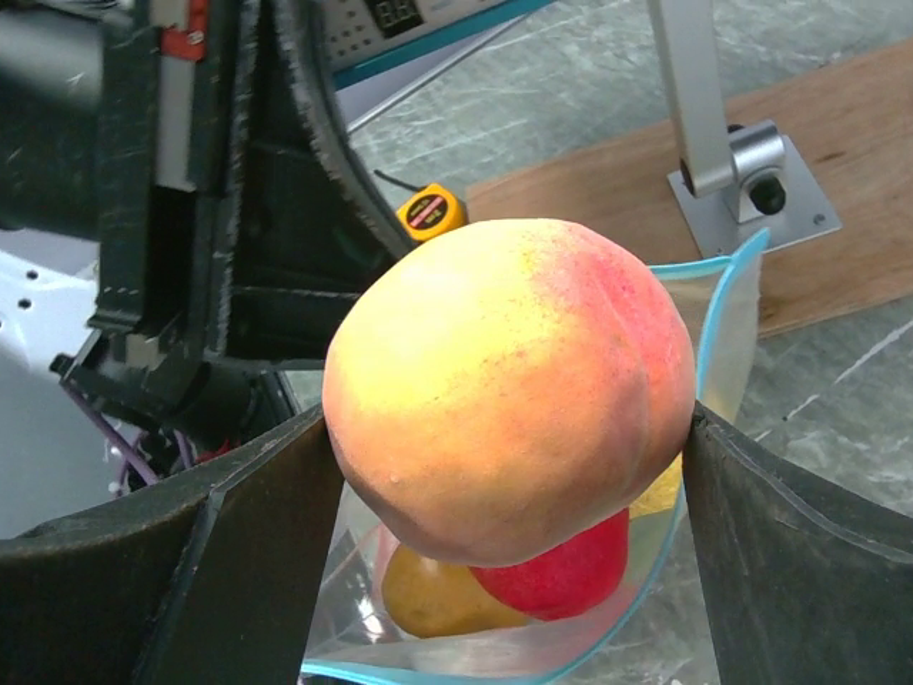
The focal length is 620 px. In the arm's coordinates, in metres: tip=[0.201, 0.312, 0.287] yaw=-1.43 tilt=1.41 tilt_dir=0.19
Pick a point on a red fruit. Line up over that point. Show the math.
Red fruit: at (554, 585)
Where the gripper would land: (513, 417)
Offset right in the picture ≈ -0.020 m (measured in the arm's xy plane; from this camera angle, the point appears right of the landing spot)
Offset up in the picture ≈ -0.020 m
Picture right, in the arm's axes = (cos(yaw), sin(yaw)) = (cos(-1.43), sin(-1.43)) = (0.140, -0.990)
Picture up, in the arm's axes = (-sin(yaw), cos(yaw)) = (0.990, 0.140)
Move = offset right × picture right + offset up × picture up = -0.020 × (0.140, -0.990) + (-0.020) × (0.990, 0.140) = (-0.023, 0.017) m
New position = tip + move = (0.201, 0.312) + (-0.023, 0.017) = (0.178, 0.329) m
Length of the move = √((-0.023)² + 0.017²) = 0.029 m
Lined up already (within 0.02 m)? 0.029 ≥ 0.02, so no
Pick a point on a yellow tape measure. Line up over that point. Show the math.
Yellow tape measure: at (431, 214)
Where the gripper would land: (513, 417)
Offset right in the picture ≈ -0.160 m
Offset up in the picture ≈ 0.312 m
Picture right, in the arm's axes = (cos(yaw), sin(yaw)) = (cos(-1.43), sin(-1.43)) = (0.140, -0.990)
Picture up, in the arm's axes = (-sin(yaw), cos(yaw)) = (0.990, 0.140)
Move = offset right × picture right + offset up × picture up = -0.160 × (0.140, -0.990) + 0.312 × (0.990, 0.140) = (0.286, 0.202) m
New position = tip + move = (0.201, 0.312) + (0.286, 0.202) = (0.487, 0.514) m
Length of the move = √(0.286² + 0.202²) = 0.350 m
Lined up already (within 0.02 m)? 0.350 ≥ 0.02, so no
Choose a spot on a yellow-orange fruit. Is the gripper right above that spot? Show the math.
Yellow-orange fruit: at (507, 393)
Where the gripper would land: (513, 417)
Offset right in the picture ≈ 0.012 m
Offset up in the picture ≈ -0.014 m (measured in the arm's xy plane; from this camera angle, the point appears above the landing spot)
Picture right, in the arm's axes = (cos(yaw), sin(yaw)) = (cos(-1.43), sin(-1.43)) = (0.140, -0.990)
Picture up, in the arm's axes = (-sin(yaw), cos(yaw)) = (0.990, 0.140)
Move = offset right × picture right + offset up × picture up = 0.012 × (0.140, -0.990) + (-0.014) × (0.990, 0.140) = (-0.012, -0.014) m
New position = tip + move = (0.201, 0.312) + (-0.012, -0.014) = (0.189, 0.298) m
Length of the move = √((-0.012)² + (-0.014)²) = 0.018 m
Lined up (within 0.02 m)? 0.018 < 0.02, so yes
